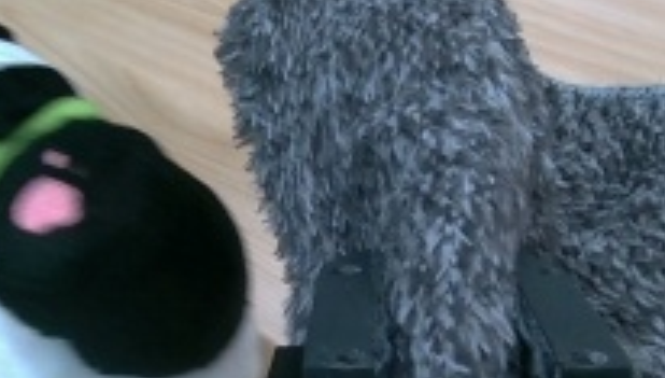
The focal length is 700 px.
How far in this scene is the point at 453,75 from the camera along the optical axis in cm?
9.4

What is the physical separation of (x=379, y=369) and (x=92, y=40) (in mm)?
371

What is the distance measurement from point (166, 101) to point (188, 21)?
0.198ft

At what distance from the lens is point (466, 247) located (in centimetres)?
7.8

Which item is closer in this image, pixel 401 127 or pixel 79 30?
pixel 401 127

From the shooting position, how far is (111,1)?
422 millimetres

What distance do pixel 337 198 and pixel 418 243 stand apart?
2.0 cm

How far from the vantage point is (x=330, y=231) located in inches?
3.88

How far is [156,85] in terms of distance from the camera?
368 millimetres

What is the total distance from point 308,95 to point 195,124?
0.247 meters

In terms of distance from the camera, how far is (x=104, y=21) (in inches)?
16.22

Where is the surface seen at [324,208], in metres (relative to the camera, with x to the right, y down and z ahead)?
(-0.001, 0.003, 0.100)

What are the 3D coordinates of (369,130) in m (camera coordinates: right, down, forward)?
(0.005, -0.007, 0.094)

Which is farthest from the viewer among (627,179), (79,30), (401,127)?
(79,30)

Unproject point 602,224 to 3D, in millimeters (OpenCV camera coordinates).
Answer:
(46, 6, 117)

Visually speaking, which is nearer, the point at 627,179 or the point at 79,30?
the point at 627,179

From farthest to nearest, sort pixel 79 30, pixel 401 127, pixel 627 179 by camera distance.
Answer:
pixel 79 30 → pixel 627 179 → pixel 401 127

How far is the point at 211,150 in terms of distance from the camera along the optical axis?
13.01 inches

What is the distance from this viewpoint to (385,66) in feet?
0.320

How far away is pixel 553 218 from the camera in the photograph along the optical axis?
114mm

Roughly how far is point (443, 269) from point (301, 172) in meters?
0.035
